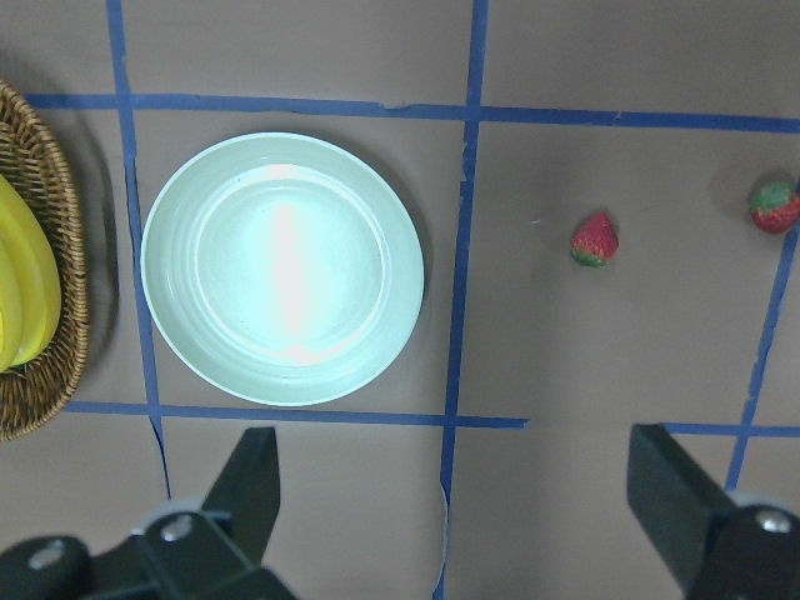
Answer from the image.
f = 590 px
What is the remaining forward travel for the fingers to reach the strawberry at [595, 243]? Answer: 25.1 centimeters
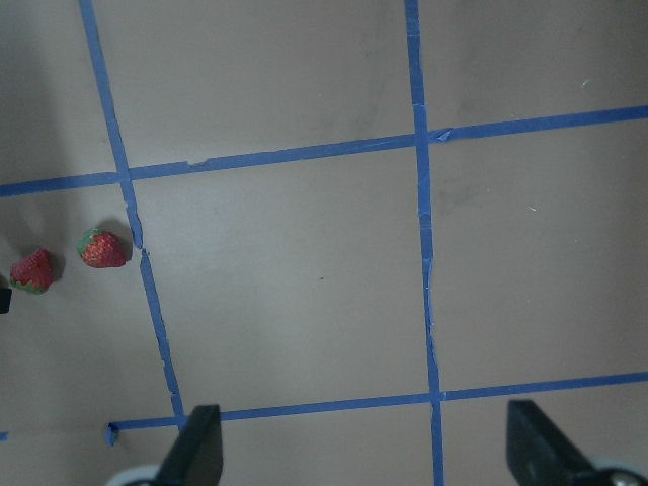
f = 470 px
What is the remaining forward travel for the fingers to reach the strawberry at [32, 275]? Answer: 22.0 centimeters
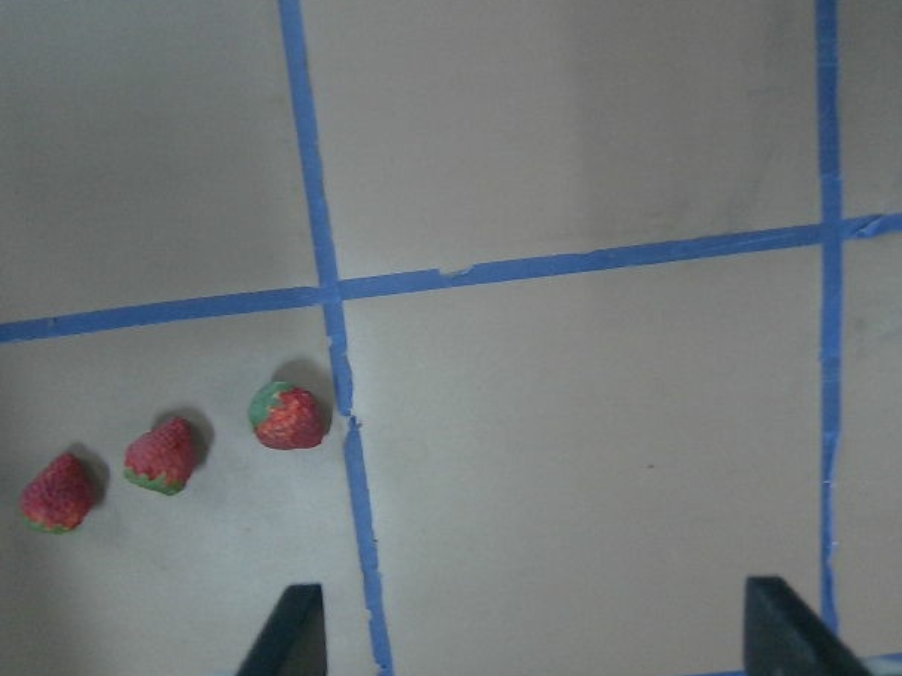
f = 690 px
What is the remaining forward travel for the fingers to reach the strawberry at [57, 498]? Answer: 16.3 centimeters
